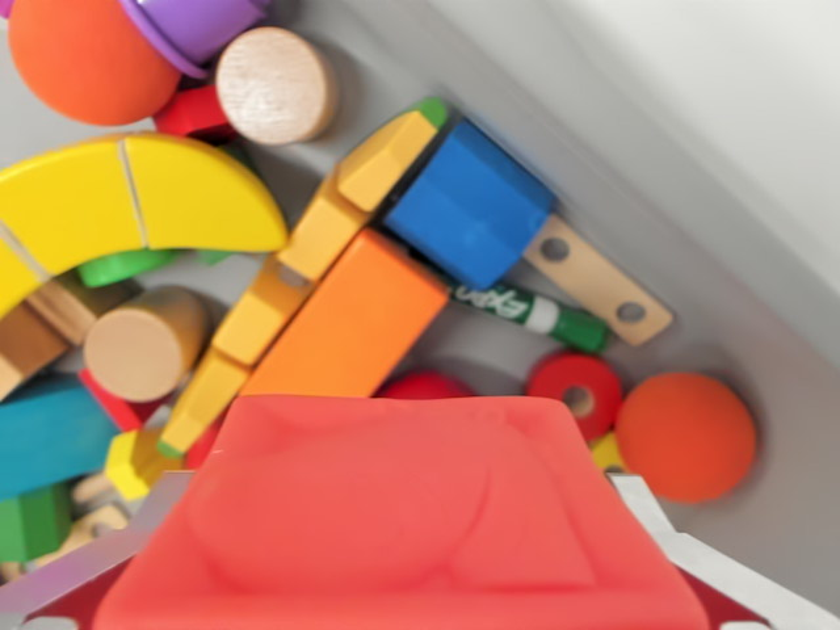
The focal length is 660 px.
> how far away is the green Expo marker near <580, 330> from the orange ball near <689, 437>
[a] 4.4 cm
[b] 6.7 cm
b
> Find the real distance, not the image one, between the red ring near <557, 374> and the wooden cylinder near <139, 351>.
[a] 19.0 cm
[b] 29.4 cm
a
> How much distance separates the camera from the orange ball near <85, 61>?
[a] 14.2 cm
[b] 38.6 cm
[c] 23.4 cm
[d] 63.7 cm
c
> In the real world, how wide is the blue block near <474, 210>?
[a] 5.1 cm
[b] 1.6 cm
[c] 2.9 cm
a
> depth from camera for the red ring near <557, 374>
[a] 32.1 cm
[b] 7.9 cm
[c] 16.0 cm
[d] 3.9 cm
a
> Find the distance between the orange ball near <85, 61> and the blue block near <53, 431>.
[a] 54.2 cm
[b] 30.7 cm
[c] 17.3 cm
c
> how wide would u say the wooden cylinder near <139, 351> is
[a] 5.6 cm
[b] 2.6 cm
a
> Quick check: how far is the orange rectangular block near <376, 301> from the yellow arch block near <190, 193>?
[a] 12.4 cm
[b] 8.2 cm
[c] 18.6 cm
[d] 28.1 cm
b
